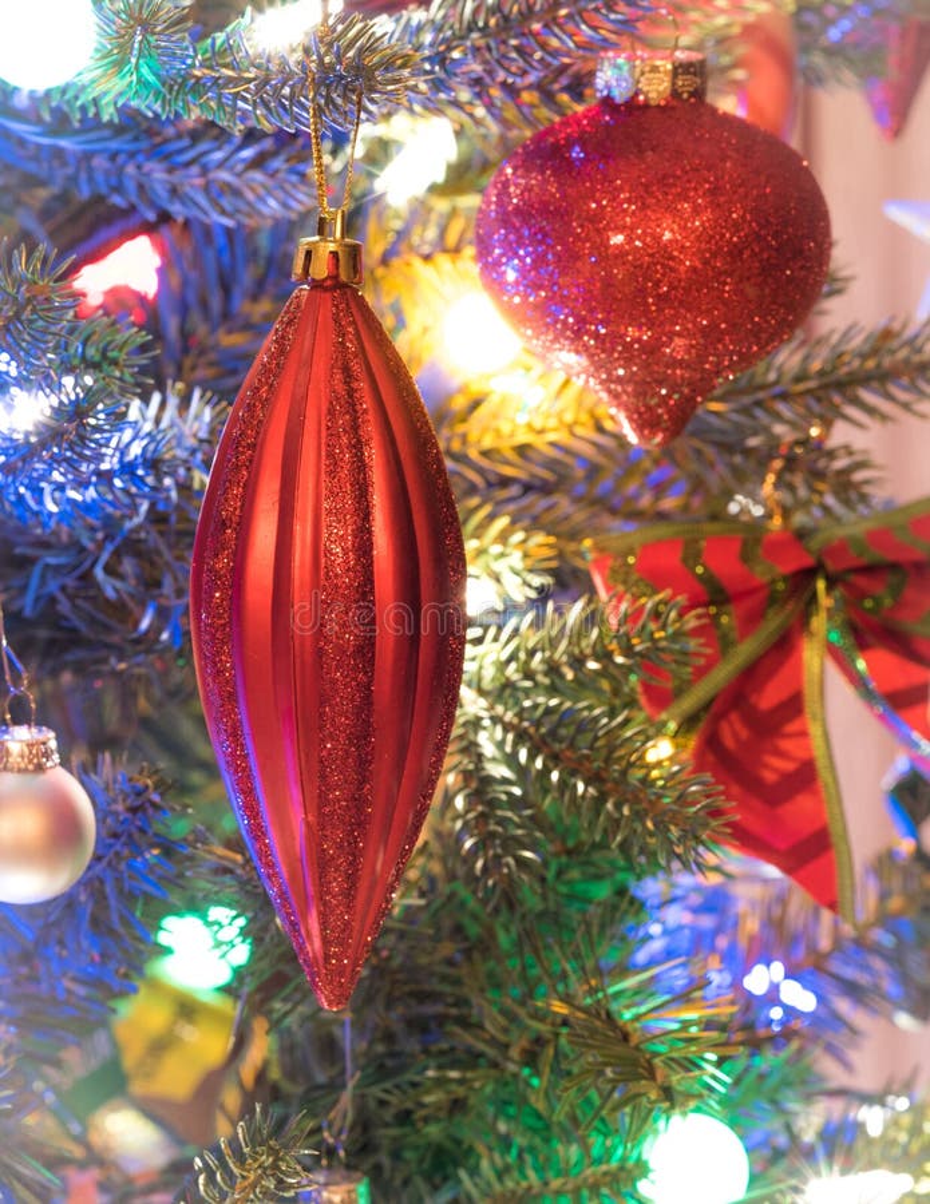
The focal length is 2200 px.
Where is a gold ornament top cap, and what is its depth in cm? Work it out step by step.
Position in the image: (652, 76)
Edge pixels: (594, 78), (705, 74)
Size in the image = √((705 - 594)² + (78 - 74)²) = 111 px
Actual size ≈ 2.4 cm
Depth = focal length · actual size / size in the image = 2200 · 2.4 / 111 = 47.6 cm
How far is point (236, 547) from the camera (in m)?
0.39
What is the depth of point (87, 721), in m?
0.56
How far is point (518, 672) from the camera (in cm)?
50.6
